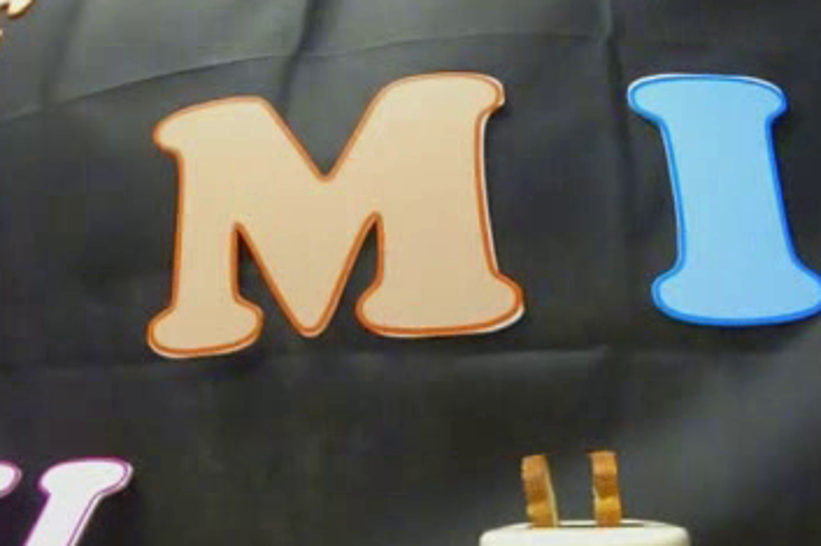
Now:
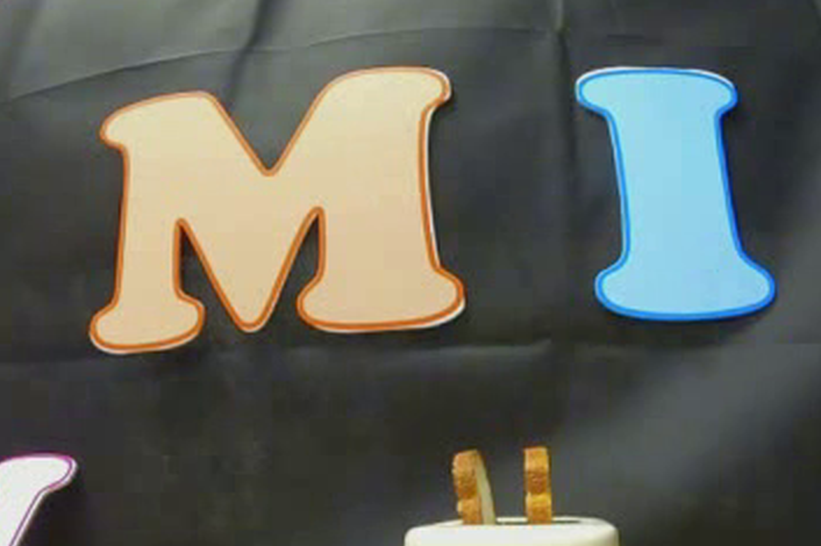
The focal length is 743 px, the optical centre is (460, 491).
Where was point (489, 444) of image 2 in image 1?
[553, 449]
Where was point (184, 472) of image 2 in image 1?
[243, 476]
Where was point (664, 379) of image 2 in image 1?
[720, 384]
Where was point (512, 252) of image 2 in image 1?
[570, 257]
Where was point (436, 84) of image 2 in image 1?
[489, 90]
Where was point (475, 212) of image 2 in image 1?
[532, 218]
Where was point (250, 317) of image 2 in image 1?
[309, 321]
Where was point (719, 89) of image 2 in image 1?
[768, 95]
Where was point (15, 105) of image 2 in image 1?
[62, 109]
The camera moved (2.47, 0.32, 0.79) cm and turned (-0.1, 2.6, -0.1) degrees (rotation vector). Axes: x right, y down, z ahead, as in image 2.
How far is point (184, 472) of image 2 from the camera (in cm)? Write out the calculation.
Match in image 1: (243, 476)
Lens distortion: too large to triangulate
Estimated depth ~ 72.3 cm
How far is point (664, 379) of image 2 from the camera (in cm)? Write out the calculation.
Match in image 1: (720, 384)
Lens distortion: too large to triangulate
Estimated depth ~ 65.1 cm
